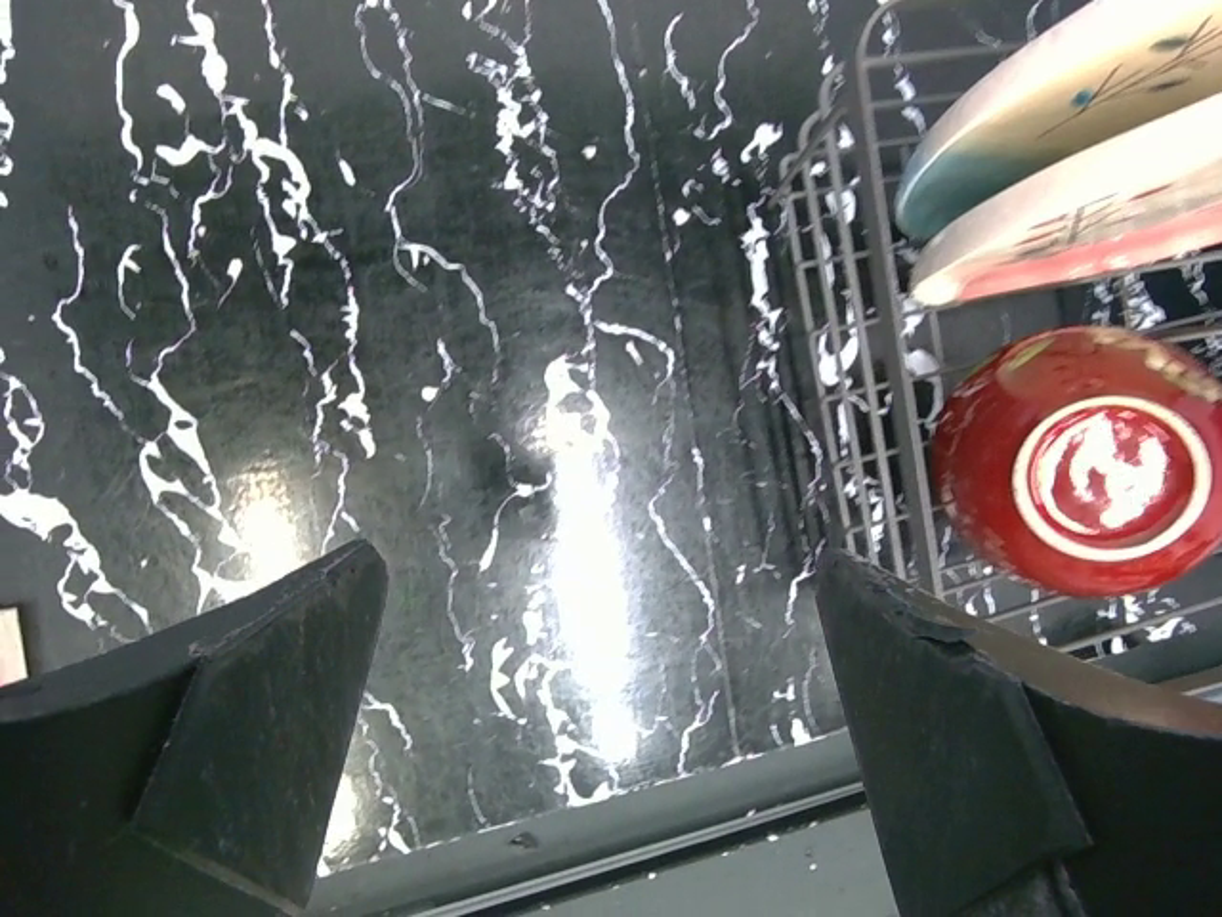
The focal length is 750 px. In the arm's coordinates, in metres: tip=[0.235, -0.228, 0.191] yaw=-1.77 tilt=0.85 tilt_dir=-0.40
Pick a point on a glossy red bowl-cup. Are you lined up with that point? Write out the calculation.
Glossy red bowl-cup: at (1079, 444)
Spot straight below the gripper: (514, 492)
Gap right in the image ≈ 0.190 m
Gap up in the image ≈ 0.025 m
Image right, in the arm's axes = (cos(yaw), sin(yaw)) = (cos(-1.77), sin(-1.77)) = (-0.198, -0.980)
Image up, in the arm's axes = (-sin(yaw), cos(yaw)) = (0.980, -0.198)
Move = gap right * image right + gap up * image up = 0.190 * (-0.198, -0.980) + 0.025 * (0.980, -0.198) = (-0.013, -0.191) m
Goal = tip + move = (0.235, -0.228) + (-0.013, -0.191) = (0.222, -0.419) m
Distance to move = sqrt((-0.013)^2 + (-0.191)^2) = 0.191 m
Lined up (within 0.02 m)? 0.191 >= 0.02, so no
